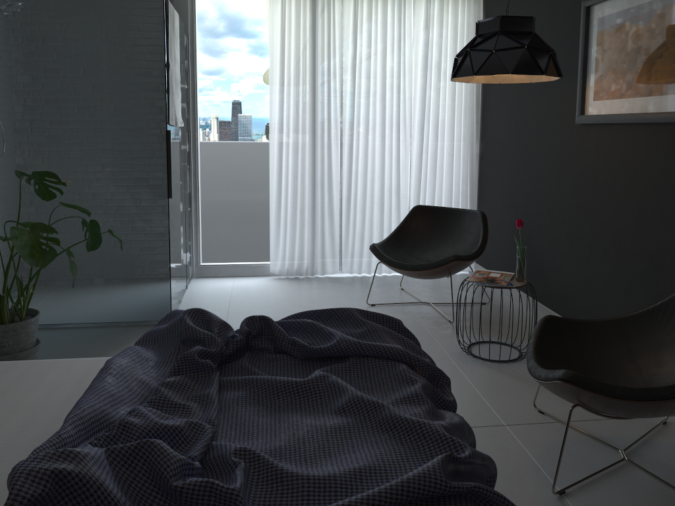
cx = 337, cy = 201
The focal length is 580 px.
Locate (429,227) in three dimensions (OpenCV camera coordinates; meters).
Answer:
(0.73, 0.21, 4.60)

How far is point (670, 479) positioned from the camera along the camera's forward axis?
218 cm

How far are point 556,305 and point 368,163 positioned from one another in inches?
77.4

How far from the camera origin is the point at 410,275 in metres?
4.04

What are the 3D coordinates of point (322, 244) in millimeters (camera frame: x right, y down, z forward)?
(-134, 374, 5050)

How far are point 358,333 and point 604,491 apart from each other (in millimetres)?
1084

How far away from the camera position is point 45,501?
103cm

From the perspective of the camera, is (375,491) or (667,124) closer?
(375,491)

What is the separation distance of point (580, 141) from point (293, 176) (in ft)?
7.70

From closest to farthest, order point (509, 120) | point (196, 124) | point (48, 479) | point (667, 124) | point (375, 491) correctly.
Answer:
point (48, 479) < point (375, 491) < point (667, 124) < point (509, 120) < point (196, 124)

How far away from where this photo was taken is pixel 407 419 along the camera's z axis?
1.43m

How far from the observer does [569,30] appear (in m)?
3.65

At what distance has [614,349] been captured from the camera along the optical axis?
2.51 meters

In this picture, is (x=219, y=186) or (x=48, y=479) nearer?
(x=48, y=479)

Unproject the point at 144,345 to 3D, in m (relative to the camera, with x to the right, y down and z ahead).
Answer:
(-0.66, 0.50, 2.01)

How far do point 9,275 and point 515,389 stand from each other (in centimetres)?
310

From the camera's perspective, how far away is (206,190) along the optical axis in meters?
5.01

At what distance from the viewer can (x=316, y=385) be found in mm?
1647

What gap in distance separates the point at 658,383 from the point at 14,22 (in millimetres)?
3857

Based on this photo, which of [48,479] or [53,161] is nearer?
[48,479]

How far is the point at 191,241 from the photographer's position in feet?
16.3

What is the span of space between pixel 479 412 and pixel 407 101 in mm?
2978

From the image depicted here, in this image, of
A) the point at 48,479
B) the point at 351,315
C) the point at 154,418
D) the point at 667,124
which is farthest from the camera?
the point at 667,124
